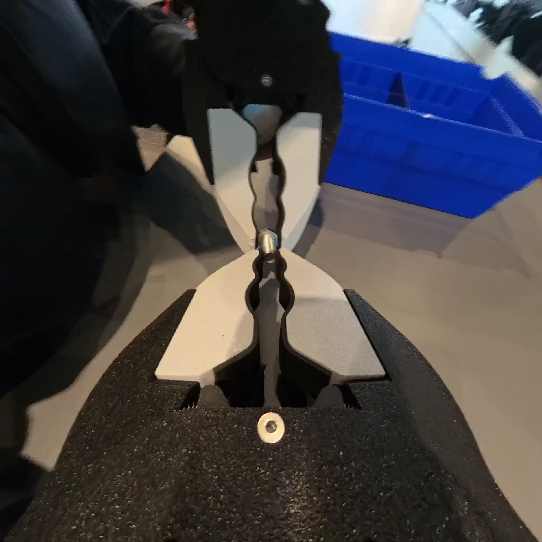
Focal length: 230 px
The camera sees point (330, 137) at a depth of 13.8 cm.
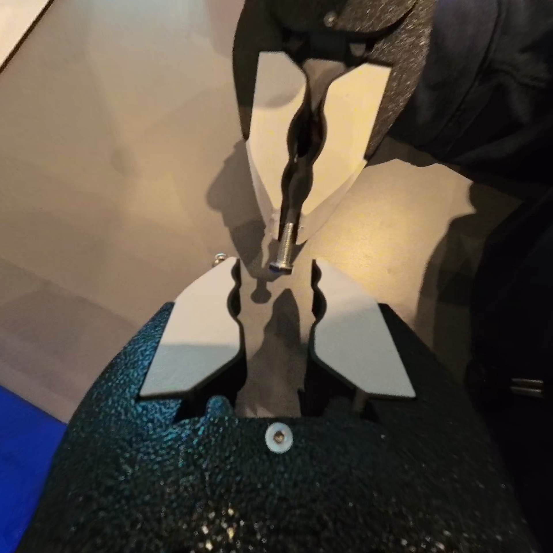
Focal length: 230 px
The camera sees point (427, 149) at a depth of 20.7 cm.
